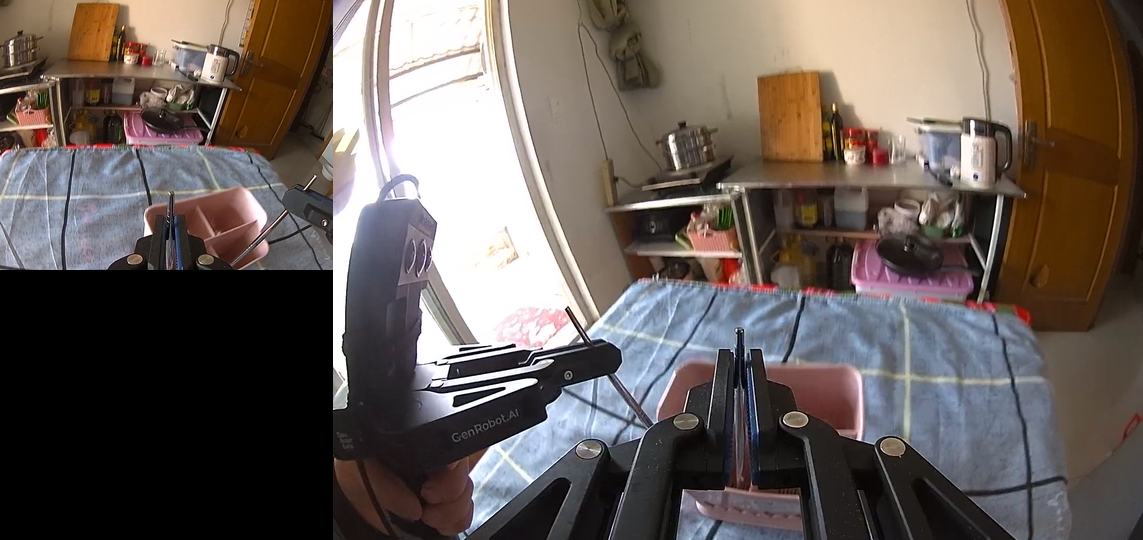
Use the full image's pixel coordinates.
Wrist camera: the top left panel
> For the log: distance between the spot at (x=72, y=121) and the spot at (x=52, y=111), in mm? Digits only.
347
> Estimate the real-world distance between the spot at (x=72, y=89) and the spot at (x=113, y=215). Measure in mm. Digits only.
1215
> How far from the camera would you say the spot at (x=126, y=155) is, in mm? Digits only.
479
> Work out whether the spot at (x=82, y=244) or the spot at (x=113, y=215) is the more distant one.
spot at (x=113, y=215)
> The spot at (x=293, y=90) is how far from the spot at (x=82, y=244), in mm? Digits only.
1831
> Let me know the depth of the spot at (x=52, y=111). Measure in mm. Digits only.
1016
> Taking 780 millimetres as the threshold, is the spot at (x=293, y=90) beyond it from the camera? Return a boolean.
true
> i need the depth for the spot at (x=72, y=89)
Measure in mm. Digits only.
1286
